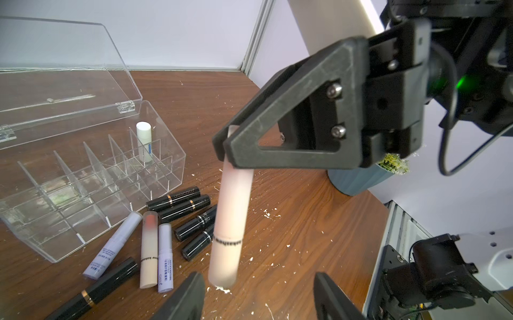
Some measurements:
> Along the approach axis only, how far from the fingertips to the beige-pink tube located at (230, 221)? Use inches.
The beige-pink tube located at (230, 221): 0.6 inches.
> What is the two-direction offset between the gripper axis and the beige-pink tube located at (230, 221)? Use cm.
The gripper should go 1.5 centimetres to the left and 2.0 centimetres up.
